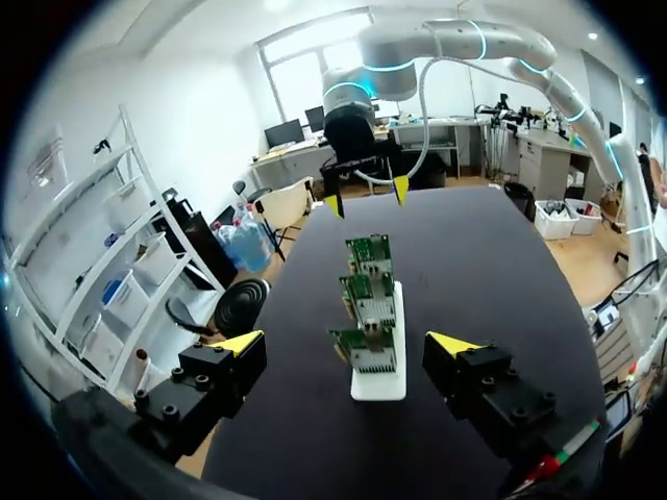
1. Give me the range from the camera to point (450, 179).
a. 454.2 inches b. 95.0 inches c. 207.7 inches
b
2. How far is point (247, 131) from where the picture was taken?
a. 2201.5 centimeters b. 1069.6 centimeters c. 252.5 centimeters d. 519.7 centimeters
c
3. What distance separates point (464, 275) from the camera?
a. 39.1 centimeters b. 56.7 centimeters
a
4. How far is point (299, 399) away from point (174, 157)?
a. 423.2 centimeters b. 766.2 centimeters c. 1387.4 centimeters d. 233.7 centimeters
d
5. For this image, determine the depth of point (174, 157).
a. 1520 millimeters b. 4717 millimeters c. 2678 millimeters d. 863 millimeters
a
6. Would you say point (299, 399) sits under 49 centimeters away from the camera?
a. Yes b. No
a
